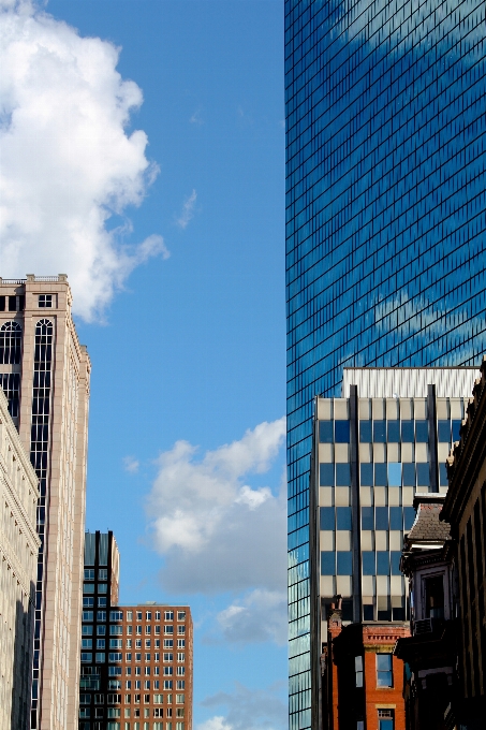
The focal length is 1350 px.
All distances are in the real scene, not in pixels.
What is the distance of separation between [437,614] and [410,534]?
490 centimetres

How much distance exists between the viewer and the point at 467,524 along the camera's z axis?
57094 millimetres

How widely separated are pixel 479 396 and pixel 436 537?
22.0m

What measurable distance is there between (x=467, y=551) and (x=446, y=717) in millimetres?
6948

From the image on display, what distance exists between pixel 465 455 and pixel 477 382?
124 inches

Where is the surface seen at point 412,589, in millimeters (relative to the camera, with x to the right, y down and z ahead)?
(8795, 11662, 70125)

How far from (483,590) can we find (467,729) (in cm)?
822

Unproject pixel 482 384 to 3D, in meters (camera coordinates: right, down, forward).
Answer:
(8.66, 0.72, 48.91)

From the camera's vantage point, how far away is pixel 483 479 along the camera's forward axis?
5150 centimetres

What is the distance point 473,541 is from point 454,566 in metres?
9.04

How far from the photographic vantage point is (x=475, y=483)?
53.9 meters

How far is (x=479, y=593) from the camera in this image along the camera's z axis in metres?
53.7

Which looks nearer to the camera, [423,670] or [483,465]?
[483,465]

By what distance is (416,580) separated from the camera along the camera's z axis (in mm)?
68875

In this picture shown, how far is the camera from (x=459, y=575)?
199 ft

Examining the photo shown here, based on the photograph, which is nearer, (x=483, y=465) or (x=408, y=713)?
(x=483, y=465)

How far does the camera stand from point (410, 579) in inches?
2832

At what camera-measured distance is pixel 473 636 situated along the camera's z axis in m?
56.1

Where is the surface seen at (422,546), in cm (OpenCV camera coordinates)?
(915, 928, 6900)

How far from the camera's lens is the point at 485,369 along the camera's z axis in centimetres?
4881
